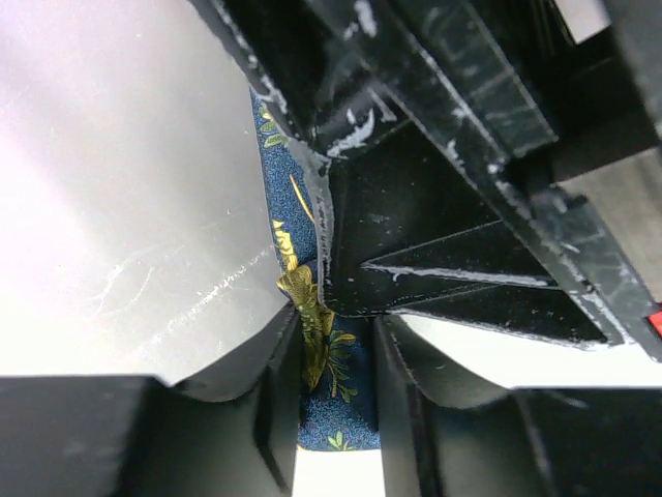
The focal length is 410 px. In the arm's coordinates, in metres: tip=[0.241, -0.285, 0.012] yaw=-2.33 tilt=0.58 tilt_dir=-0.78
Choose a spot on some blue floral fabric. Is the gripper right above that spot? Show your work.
Blue floral fabric: pixel (338, 419)
Spot straight below the gripper: (338, 301)
Offset right in the picture: about 0.001 m
Offset up in the picture: about -0.028 m
Picture right, in the arm's axes = (cos(yaw), sin(yaw)) = (cos(-2.33), sin(-2.33)) = (-0.688, -0.725)
Picture up, in the arm's axes = (-sin(yaw), cos(yaw)) = (0.725, -0.688)
Move = offset right * picture right + offset up * picture up = 0.001 * (-0.688, -0.725) + (-0.028) * (0.725, -0.688) = (-0.021, 0.019) m
Target = tip + move = (0.241, -0.285) + (-0.021, 0.019) = (0.220, -0.266) m
Distance to move = sqrt((-0.021)^2 + 0.019^2) = 0.028 m
Lined up (within 0.02 m)? 0.028 >= 0.02, so no
